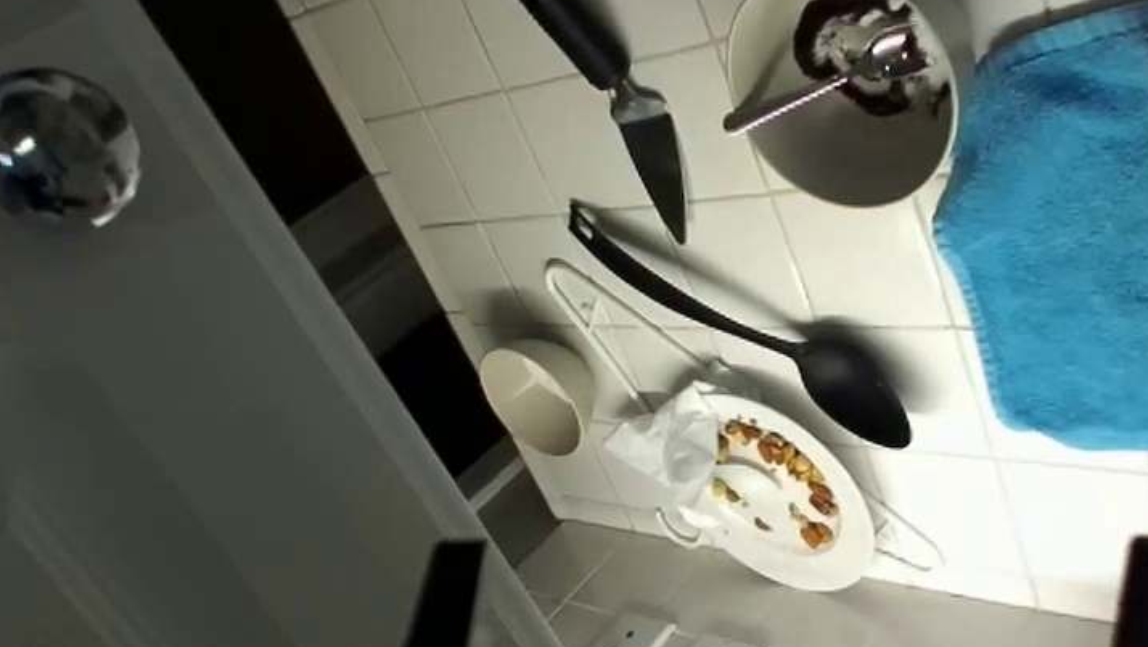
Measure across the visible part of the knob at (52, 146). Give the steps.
True size ≈ 2.9 cm
Endpoints: (42, 216), (65, 70)
Apparent size = √((65 - 42)² + (216 - 70)²) = 148 px
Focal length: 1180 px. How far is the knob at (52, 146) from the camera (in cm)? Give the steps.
Depth = focal length × true size / apparent size = 1180 × 2.9 / 148 = 23.1 cm
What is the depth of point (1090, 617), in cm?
90.6
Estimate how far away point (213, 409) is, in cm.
25.8
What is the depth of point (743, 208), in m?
0.857
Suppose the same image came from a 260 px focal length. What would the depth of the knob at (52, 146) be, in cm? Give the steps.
Depth = focal length × true size / apparent size = 260 × 2.9 / 148 = 5.1 cm
